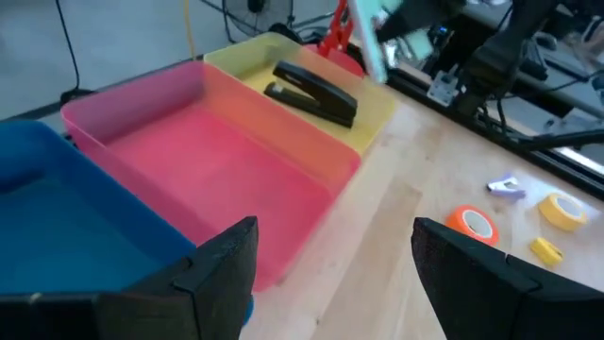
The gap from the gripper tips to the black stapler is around 40 cm.
